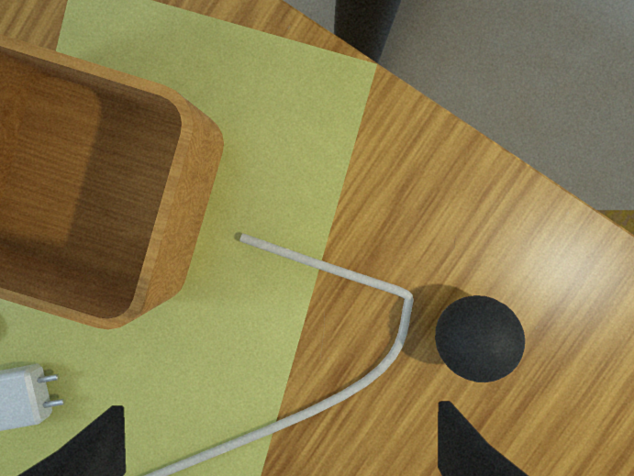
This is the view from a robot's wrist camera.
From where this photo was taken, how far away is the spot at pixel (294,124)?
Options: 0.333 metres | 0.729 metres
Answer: 0.333 metres
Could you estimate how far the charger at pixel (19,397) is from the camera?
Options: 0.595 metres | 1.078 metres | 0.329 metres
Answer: 0.329 metres
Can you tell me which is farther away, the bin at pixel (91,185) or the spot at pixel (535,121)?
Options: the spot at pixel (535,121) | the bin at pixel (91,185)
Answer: the spot at pixel (535,121)
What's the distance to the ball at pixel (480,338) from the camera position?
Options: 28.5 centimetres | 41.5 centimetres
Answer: 28.5 centimetres
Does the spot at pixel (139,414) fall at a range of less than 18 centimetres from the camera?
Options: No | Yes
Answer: No
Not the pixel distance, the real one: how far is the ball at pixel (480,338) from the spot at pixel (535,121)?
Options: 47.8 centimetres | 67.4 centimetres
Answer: 67.4 centimetres
